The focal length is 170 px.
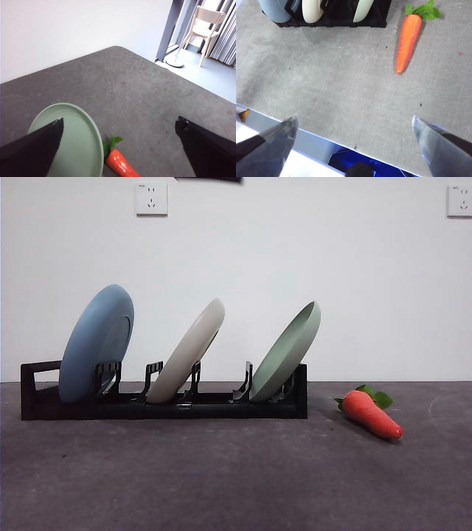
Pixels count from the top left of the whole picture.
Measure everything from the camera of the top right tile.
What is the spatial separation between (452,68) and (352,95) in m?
0.223

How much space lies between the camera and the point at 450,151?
9.2 centimetres

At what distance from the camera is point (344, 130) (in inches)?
14.95

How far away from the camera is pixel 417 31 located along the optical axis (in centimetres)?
37.3

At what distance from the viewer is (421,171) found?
0.299 meters

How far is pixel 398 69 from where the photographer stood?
1.197ft

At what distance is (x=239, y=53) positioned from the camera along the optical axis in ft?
2.112

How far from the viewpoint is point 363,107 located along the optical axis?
382 mm

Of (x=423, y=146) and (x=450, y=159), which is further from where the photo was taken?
(x=423, y=146)

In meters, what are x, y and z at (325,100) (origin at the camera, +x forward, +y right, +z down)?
(0.425, -0.082, 0.033)

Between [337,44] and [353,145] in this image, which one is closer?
[353,145]

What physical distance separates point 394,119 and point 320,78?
8.94 inches

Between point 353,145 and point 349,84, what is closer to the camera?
point 353,145

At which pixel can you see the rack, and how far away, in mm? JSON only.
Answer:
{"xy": [336, 15], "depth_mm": 490}

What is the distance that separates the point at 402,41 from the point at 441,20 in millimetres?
106

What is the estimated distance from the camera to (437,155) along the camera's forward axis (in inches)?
4.05

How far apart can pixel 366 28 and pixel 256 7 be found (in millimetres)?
563

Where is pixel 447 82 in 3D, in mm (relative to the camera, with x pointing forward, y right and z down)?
(333, 181, -12)
